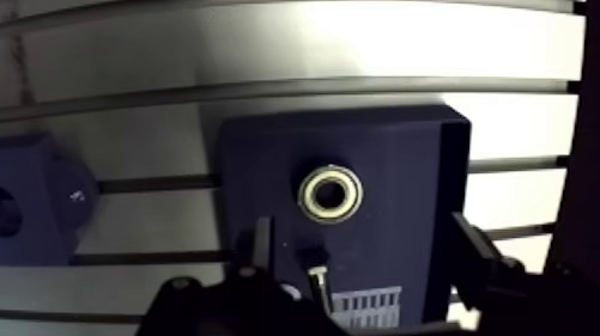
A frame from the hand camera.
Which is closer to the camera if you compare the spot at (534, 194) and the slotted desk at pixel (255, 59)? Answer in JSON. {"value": "slotted desk at pixel (255, 59)"}
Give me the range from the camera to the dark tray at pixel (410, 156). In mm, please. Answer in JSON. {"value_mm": 249}
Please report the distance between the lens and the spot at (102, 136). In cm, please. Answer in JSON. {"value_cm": 23.7}
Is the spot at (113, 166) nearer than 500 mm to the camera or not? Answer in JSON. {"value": true}
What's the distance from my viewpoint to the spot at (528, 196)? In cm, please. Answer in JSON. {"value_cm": 27.4}
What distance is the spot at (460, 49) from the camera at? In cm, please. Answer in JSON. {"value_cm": 23.4}
